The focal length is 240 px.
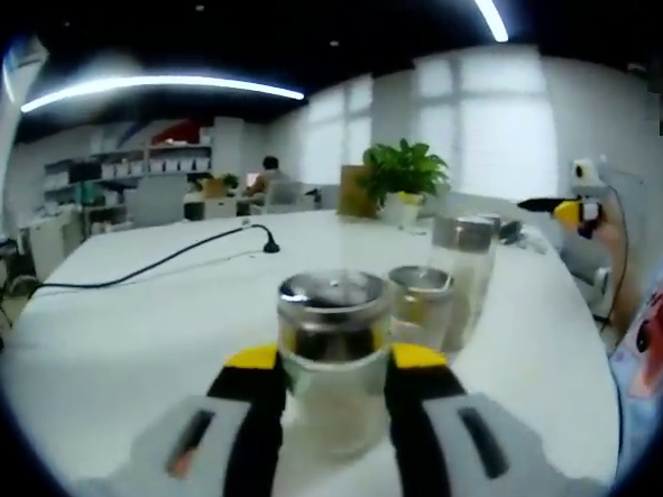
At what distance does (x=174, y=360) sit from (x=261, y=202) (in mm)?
2811

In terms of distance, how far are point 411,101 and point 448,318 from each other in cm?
305.7

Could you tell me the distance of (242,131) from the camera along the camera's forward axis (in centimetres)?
469.2

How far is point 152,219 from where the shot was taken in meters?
1.361

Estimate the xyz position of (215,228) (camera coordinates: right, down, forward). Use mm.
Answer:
(-412, -70, 763)

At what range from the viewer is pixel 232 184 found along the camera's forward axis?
2952 mm

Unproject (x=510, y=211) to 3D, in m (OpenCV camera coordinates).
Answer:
(1.719, -0.343, 1.745)

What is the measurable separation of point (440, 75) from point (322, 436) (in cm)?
312.6

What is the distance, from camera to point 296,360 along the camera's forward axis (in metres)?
0.086

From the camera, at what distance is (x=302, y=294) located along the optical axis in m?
0.088

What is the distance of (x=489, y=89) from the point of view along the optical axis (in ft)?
5.279

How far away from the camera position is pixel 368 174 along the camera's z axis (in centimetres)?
101.2

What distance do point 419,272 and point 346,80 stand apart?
4.041 metres

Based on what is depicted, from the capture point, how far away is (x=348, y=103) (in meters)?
3.170

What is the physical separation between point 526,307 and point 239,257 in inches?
20.38

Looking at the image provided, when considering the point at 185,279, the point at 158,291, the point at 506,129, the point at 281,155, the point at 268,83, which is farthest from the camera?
the point at 281,155

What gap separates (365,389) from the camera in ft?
0.286

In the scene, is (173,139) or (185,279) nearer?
(185,279)

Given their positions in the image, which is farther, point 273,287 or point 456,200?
point 456,200

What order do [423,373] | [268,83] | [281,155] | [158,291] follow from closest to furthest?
[423,373]
[158,291]
[268,83]
[281,155]

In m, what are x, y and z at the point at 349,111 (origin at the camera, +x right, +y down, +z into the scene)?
(0.269, -2.116, 3.186)

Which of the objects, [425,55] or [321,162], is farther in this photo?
[321,162]

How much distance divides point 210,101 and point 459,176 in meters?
5.037
